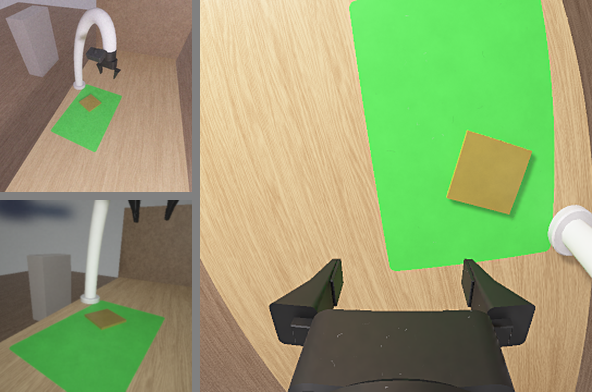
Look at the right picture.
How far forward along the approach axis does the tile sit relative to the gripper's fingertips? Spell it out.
Twenty-nine centimetres.

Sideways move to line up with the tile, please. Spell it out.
Right: thirteen centimetres.

